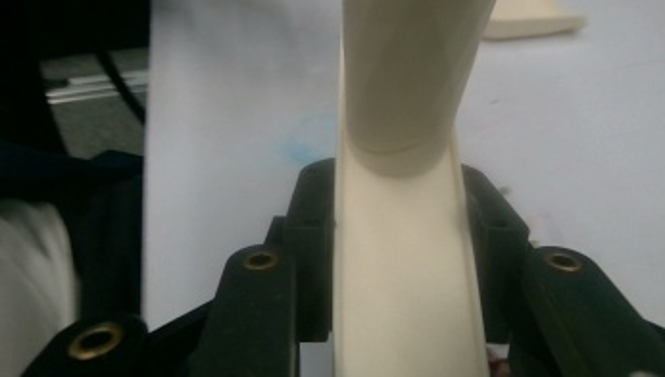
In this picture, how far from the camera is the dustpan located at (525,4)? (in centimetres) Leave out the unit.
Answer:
33.5
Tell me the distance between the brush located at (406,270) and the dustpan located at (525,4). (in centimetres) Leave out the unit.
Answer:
33.9
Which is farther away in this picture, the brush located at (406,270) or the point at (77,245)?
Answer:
point at (77,245)
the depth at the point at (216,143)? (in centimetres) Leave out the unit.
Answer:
25.2
